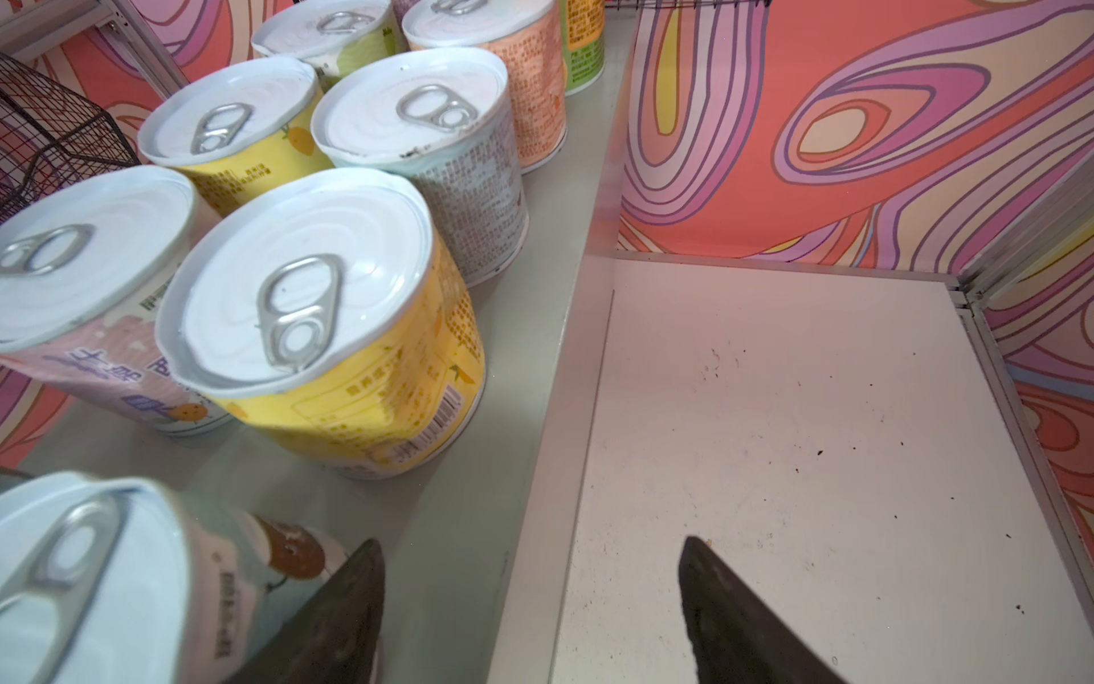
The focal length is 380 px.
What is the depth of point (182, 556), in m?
0.064
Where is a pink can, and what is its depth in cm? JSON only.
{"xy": [97, 245], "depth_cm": 12.4}
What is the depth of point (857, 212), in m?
0.530
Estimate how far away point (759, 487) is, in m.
0.434
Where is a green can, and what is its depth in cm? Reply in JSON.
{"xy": [587, 34], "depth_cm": 22.5}
